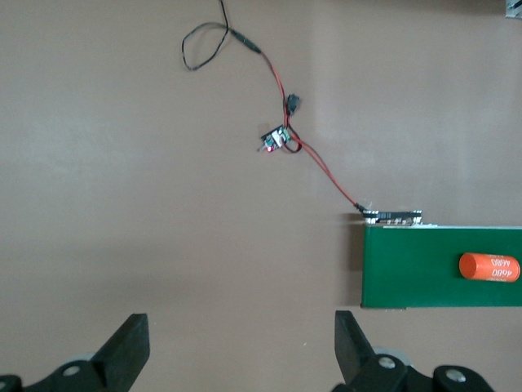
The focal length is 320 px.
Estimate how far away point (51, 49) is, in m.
0.595
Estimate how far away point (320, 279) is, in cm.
64.0
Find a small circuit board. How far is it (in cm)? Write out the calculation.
Pixel: (278, 136)
Opposite edges: (258, 149), (287, 132)
Size in the image = sqrt((287 - 258)**2 + (149 - 132)**2) = 34 px
True size ~ 6.5 cm
Depth = focal length * true size / size in the image = 320 * 6.5 / 34 = 61.2 cm
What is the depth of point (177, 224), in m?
0.622
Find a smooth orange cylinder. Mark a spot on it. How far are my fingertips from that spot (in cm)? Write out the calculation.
Where the fingertips would meet: at (243, 319), depth ~ 16.4 cm
Smooth orange cylinder: at (475, 265), depth ~ 55.0 cm
Ahead = object depth - fingertip depth = 55.0 - 16.4 = 38.6 cm
Right of the fingertips ~ 38.3 cm
Down from the fingertips ~ 5.4 cm
Distance = sqrt(ahead**2 + right**2 + down**2) = sqrt(38.6**2 + 38.3**2 + 5.4**2) = 54.6 cm
